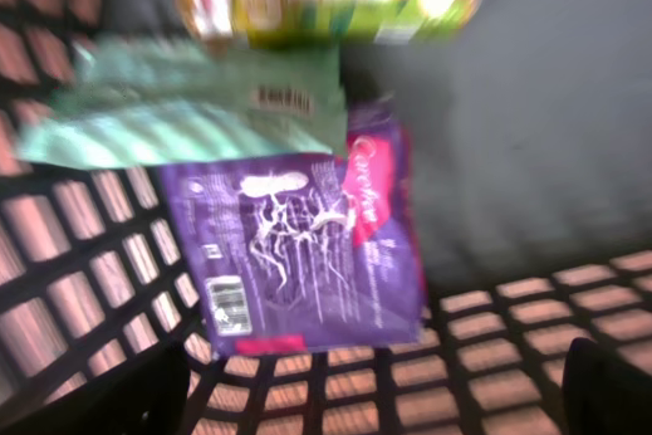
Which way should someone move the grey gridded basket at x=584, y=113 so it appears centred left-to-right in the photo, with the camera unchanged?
Left.
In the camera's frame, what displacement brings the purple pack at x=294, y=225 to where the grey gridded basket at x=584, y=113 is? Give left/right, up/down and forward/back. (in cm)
Right: 16.2cm, then up: 6.5cm, then forward: 4.7cm.
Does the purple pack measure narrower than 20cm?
Yes.
